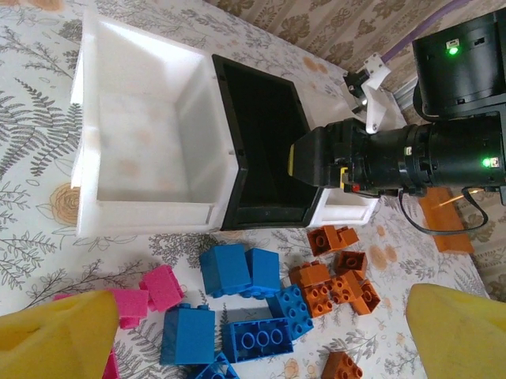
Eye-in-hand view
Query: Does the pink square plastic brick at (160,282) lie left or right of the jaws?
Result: Left
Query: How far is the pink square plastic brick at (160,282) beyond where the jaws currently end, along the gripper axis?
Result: 4.4 inches
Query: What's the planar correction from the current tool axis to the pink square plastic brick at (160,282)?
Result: 3.0 inches to the left, then 3.8 inches down
